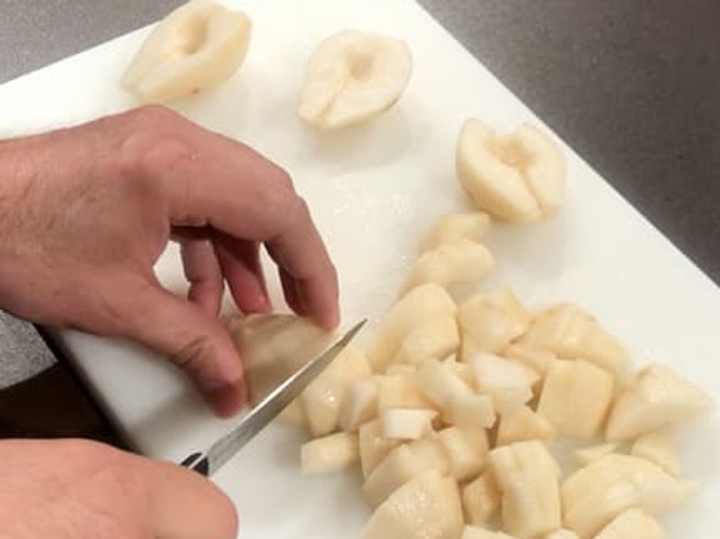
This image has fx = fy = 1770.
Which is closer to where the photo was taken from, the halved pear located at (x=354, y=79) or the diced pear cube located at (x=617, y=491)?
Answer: diced pear cube
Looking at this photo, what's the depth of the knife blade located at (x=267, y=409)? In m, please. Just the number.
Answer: 0.646
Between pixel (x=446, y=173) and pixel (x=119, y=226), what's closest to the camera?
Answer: pixel (x=119, y=226)
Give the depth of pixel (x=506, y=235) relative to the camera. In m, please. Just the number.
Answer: 0.718
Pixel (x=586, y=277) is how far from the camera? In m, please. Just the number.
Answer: 0.707
